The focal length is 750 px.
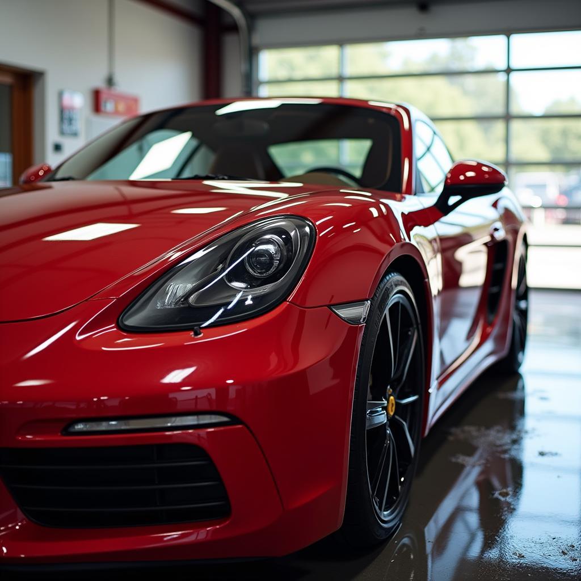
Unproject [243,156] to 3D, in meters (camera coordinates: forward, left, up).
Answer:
(2.62, 0.16, 0.47)

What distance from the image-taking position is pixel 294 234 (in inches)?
58.6

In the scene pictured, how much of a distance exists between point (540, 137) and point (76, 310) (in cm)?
956

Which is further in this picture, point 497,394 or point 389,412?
point 497,394

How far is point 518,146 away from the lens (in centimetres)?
1006

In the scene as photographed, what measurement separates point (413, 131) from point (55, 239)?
130 cm

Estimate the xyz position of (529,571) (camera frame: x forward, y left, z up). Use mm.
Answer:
(1649, -521, -614)

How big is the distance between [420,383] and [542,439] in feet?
3.18

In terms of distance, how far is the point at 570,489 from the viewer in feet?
7.23

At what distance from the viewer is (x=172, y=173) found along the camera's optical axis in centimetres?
252

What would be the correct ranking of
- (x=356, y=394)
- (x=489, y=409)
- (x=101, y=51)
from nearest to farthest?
(x=356, y=394), (x=489, y=409), (x=101, y=51)

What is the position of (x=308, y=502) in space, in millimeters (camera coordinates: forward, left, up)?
(1361, -32, -382)

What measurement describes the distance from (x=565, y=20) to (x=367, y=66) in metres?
2.65

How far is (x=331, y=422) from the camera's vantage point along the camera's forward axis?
1.39m

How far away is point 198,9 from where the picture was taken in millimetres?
10922

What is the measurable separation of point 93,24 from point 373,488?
26.5 ft

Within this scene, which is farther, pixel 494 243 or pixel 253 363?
pixel 494 243

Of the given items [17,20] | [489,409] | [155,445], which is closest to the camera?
[155,445]

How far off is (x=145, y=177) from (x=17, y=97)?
616cm

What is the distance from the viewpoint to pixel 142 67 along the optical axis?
955cm

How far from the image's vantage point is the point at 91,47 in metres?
8.55

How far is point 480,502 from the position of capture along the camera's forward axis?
2.09 m

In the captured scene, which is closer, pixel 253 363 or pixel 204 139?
pixel 253 363
